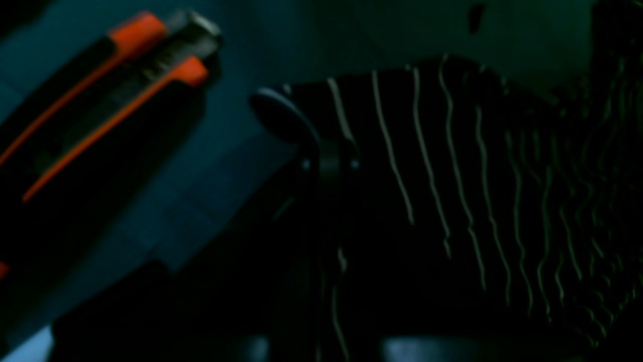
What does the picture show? A dark, dimly lit view of black fabric with thin pale stripes lying on a dark teal surface, with a black and orange gripper reaching in at the left.
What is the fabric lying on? It's lying on a dark, blue-green surface.
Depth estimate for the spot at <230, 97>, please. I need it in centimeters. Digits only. 13.5
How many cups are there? There are no cups in view.
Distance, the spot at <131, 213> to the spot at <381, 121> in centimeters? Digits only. 13.6
